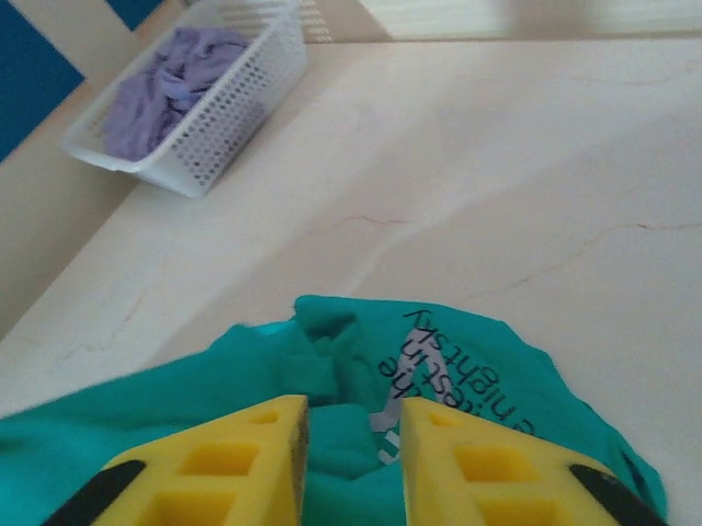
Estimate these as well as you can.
Query: i need the depth for pixel column 168, row 63
Use centimetres. Leave out the unit.
Result: 60.7
Query: Depth of pixel column 538, row 82 from the viewer (centimetres)? Leave out the unit.
Result: 46.0
Query: Okay, pixel column 25, row 368 versus pixel column 629, row 232: which one's closer to the camera?
Result: pixel column 629, row 232
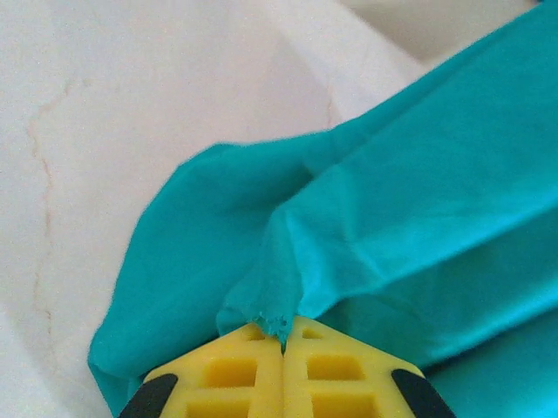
Query: i need the depth for pixel column 146, row 40
Use centimetres. Leave out the unit.
Result: 33.6
Query: Depth of pixel column 323, row 95 from the viewer (centimetres)? Leave out the unit.
Result: 39.5
Query: Okay, pixel column 380, row 262 versus pixel column 255, row 63: which one's closer to the camera?
Result: pixel column 380, row 262
